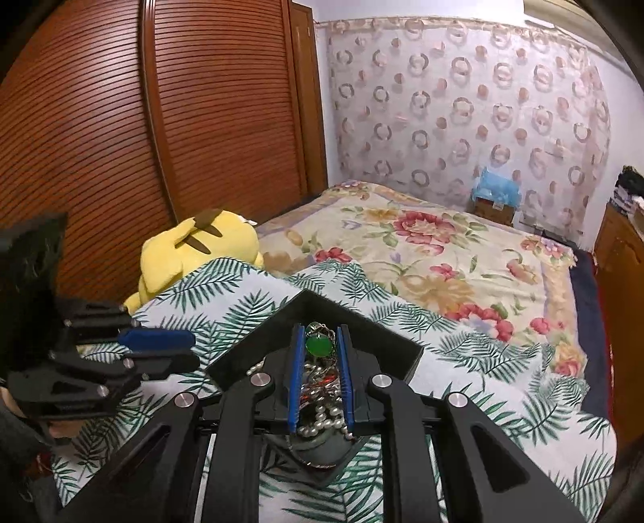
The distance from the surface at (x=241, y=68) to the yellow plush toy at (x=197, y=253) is thirty-one inches.
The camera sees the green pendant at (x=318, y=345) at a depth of five inches.
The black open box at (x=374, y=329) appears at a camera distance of eight inches.
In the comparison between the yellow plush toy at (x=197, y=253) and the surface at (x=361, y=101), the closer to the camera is the yellow plush toy at (x=197, y=253).
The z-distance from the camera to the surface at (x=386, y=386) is three inches.
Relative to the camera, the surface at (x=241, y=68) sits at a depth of twenty-eight inches.
